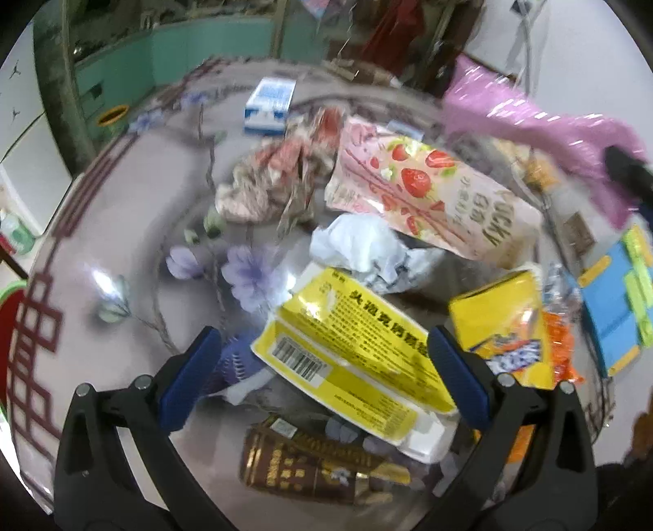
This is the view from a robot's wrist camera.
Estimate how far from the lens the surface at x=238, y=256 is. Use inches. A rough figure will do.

7 in

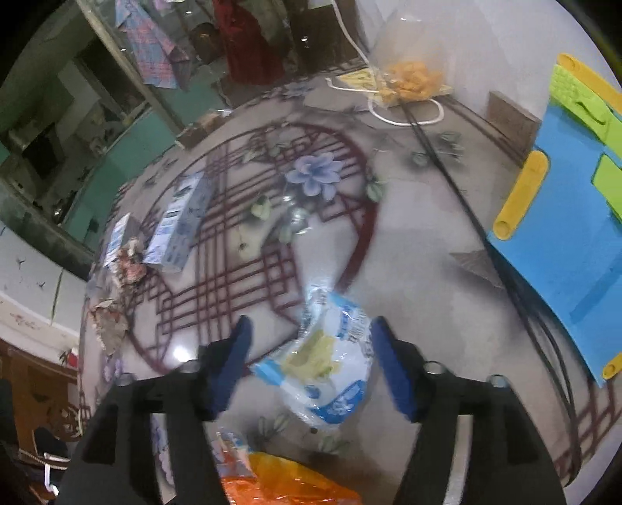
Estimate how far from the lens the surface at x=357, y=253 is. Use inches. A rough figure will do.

8 in

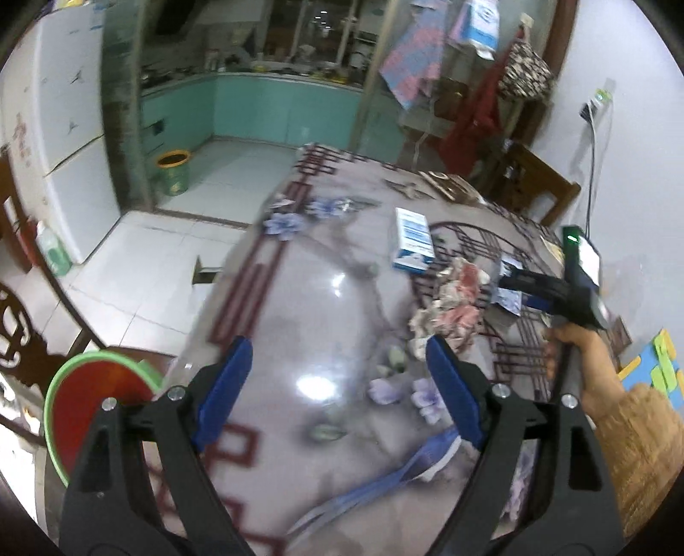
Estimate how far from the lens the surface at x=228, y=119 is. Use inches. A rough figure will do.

87 in

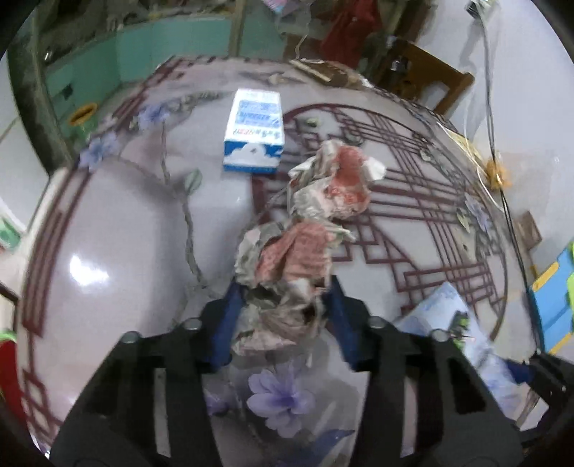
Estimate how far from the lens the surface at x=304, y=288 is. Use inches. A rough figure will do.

4 in

